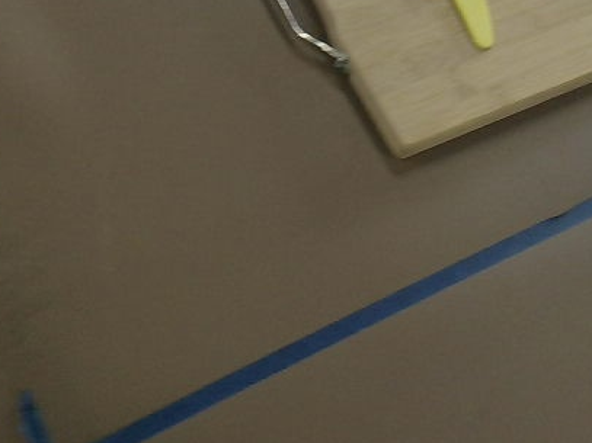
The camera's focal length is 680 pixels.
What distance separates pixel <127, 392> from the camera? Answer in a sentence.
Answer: Judging by eye, pixel <127, 392> is 33.8 centimeters from the camera.
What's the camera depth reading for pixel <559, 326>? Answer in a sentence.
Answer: Pixel <559, 326> appears at a camera distance of 35.5 centimeters.
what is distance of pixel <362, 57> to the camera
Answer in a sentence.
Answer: The camera sees pixel <362, 57> at a depth of 38.7 centimeters.
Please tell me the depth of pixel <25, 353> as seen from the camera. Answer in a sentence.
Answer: Measured from the camera, pixel <25, 353> is 34.2 centimeters away.
